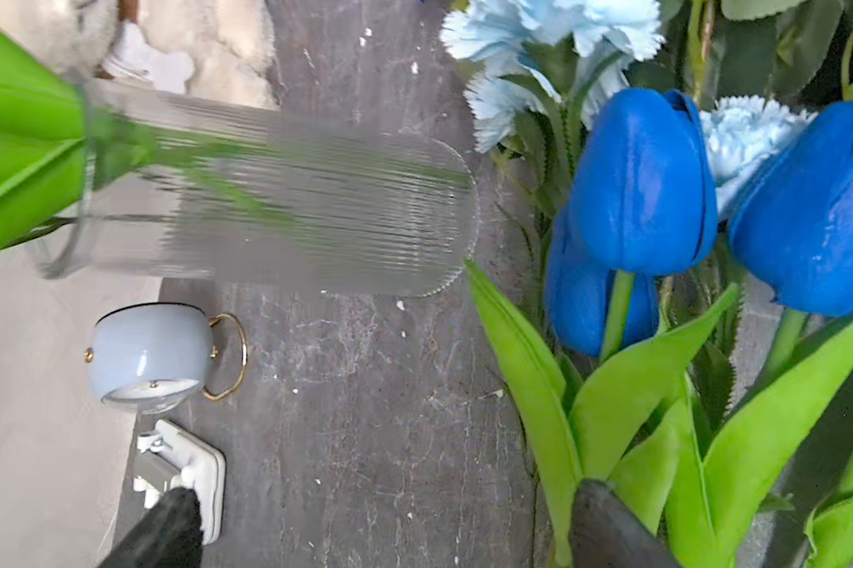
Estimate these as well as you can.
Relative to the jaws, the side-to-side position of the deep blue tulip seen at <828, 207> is 9.9 centimeters right.
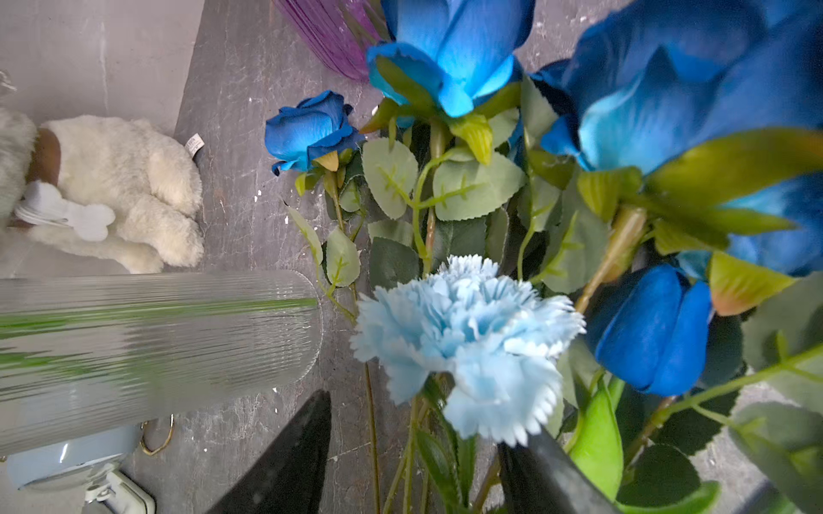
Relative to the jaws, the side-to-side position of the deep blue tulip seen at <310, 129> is 6.8 centimeters left.
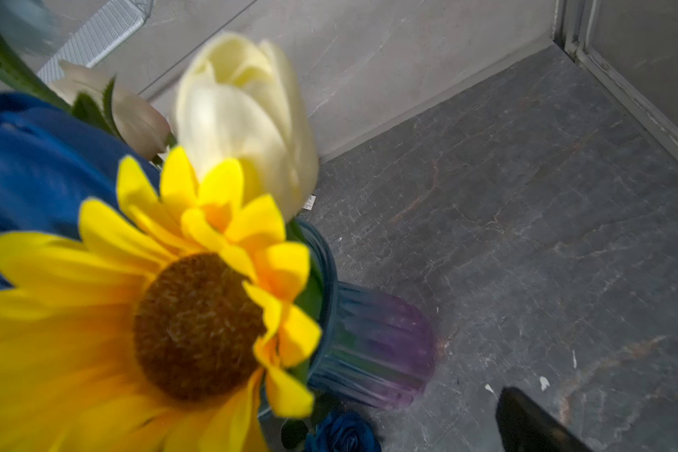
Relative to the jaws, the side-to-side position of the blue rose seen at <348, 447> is 1.8 centimeters left.
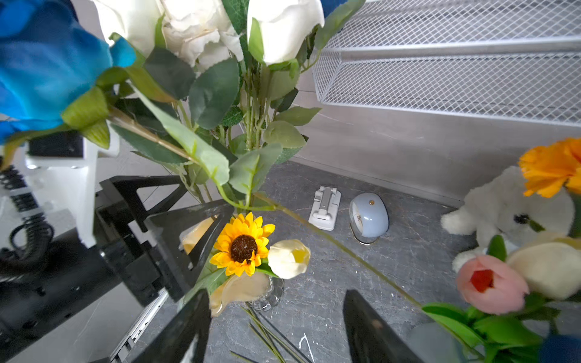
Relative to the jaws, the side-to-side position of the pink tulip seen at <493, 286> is 13.4 centimeters right.
